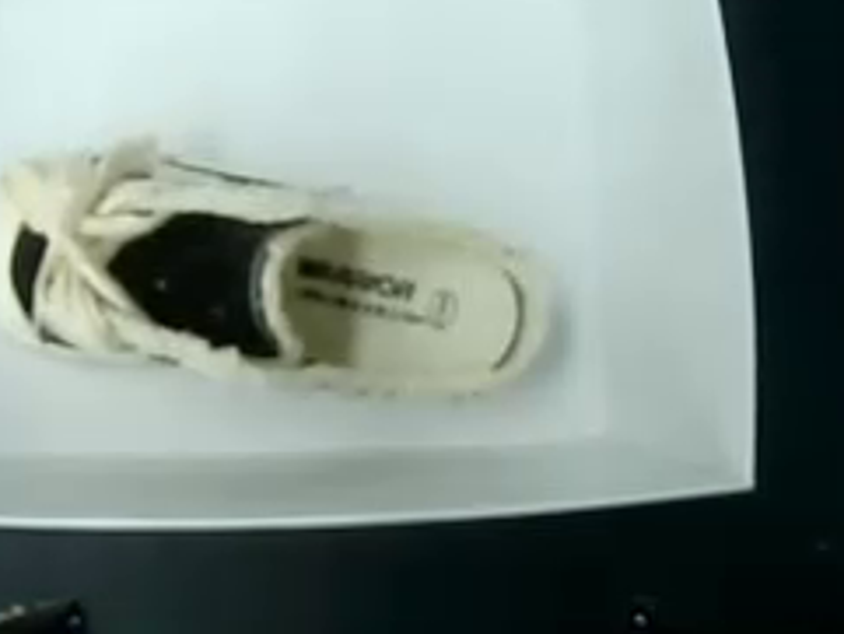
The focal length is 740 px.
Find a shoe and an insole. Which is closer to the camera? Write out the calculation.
Shoe: at (134, 253), depth ~ 27.6 cm
Insole: at (383, 302), depth ~ 31.7 cm
Depths: 27.6 < 31.7
Closer to the camera: shoe
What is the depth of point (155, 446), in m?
0.338
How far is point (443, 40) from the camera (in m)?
0.338
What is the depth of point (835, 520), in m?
0.347
